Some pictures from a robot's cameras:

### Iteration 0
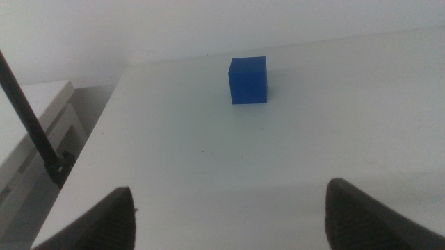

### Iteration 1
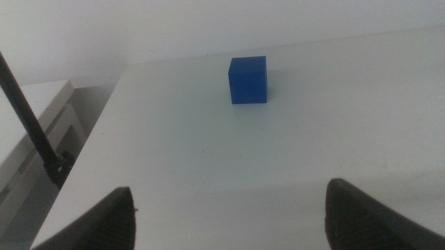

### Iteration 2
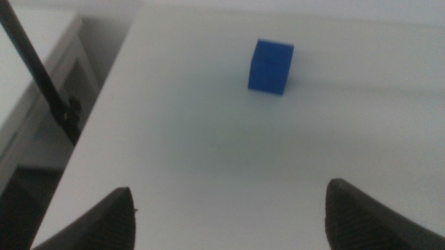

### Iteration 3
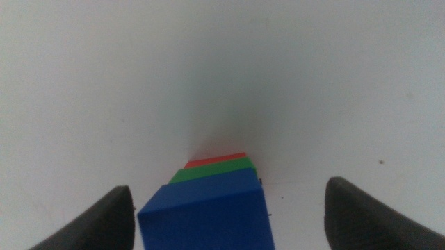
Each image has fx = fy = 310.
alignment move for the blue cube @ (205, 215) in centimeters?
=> Slide 1.2 centimeters to the left and 2.9 centimeters down.
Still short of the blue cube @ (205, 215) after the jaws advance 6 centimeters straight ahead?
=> No.
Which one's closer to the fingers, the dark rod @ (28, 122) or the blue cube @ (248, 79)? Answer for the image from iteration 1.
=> closer: the blue cube
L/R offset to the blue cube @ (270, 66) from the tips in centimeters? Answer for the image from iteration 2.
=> 5.4 centimeters to the right, more or less.
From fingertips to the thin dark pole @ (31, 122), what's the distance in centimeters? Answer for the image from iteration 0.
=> Approximately 38.9 centimeters.
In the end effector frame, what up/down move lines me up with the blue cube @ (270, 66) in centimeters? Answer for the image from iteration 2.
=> About 0.4 centimeters up.
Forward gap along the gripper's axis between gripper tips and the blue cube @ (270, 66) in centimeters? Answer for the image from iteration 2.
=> Estimated 27.4 centimeters.
